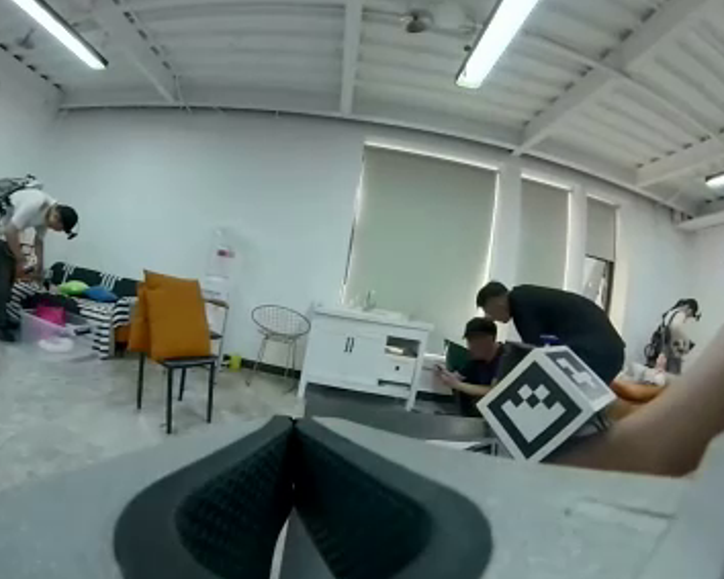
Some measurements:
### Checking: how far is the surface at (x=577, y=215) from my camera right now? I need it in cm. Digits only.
354.9

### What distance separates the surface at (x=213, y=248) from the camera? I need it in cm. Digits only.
273.6

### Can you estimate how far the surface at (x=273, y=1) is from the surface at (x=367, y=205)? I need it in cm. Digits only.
209.1

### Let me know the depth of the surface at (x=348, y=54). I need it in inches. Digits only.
82.6

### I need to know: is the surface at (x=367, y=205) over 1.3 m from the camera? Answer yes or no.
Yes.

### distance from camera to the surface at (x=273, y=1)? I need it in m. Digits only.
1.693

